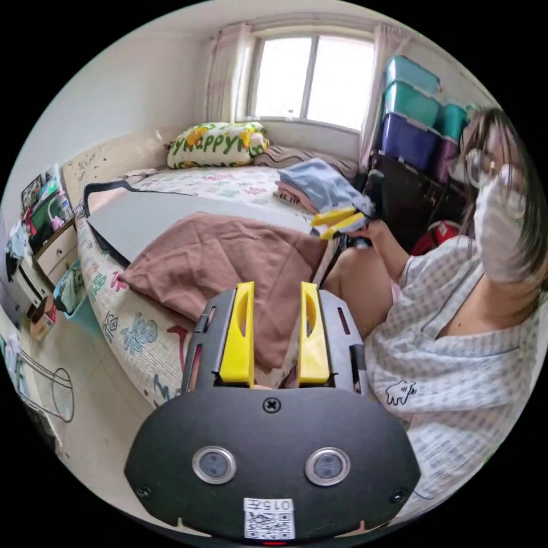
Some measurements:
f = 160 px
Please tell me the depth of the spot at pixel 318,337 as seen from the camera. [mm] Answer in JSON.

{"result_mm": 76}

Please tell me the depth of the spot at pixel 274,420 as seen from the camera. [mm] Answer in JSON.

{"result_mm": 40}

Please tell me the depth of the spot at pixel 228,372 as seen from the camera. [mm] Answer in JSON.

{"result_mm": 61}

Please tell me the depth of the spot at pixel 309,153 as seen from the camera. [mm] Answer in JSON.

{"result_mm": 1279}

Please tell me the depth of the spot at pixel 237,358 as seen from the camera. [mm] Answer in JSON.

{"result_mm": 67}

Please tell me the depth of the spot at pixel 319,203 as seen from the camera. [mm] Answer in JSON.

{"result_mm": 632}

